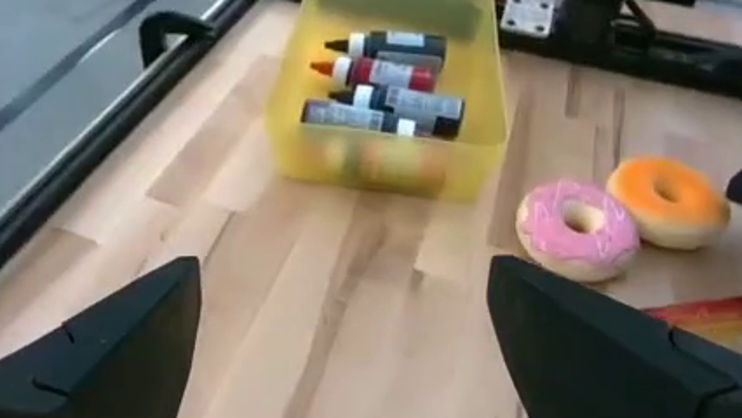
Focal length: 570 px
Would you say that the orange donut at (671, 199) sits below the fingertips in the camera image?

no

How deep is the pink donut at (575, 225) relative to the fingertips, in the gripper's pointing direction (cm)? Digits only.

28.5

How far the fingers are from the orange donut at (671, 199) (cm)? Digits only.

42.8

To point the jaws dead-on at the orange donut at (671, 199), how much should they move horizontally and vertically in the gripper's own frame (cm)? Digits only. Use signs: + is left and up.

[-27.9, -10.8]

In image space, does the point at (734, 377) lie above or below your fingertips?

below

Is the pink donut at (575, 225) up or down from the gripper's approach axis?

down

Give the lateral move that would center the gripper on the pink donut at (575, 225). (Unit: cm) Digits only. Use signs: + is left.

-19.7

